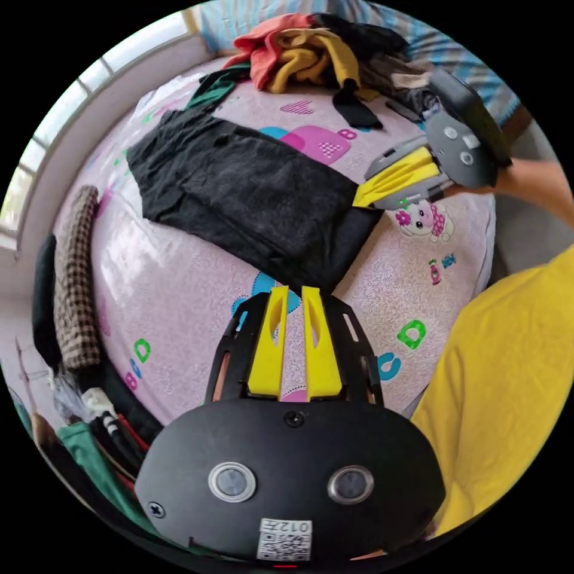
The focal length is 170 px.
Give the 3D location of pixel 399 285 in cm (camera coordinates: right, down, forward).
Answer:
(17.8, -1.2, 24.1)

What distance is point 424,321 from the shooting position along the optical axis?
230mm

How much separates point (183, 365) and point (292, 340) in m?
0.199

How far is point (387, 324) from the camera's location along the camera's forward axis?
0.772ft

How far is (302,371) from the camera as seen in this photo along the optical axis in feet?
0.773

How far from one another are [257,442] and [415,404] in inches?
13.04

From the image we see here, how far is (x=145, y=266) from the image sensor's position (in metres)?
0.268

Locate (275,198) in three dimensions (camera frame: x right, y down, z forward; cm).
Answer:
(-2.2, -14.7, 24.0)

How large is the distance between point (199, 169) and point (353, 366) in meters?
0.400

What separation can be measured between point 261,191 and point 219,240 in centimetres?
10.4

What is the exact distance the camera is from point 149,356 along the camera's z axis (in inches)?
9.74

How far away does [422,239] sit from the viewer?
247 mm

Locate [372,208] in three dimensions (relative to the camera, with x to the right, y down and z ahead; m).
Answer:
(0.136, -0.138, 0.239)

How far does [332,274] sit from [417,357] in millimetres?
204

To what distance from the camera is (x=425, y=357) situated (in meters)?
0.222

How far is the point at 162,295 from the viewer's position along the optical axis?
0.259 m

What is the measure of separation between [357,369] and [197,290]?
268 millimetres

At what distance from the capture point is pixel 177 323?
25.3cm
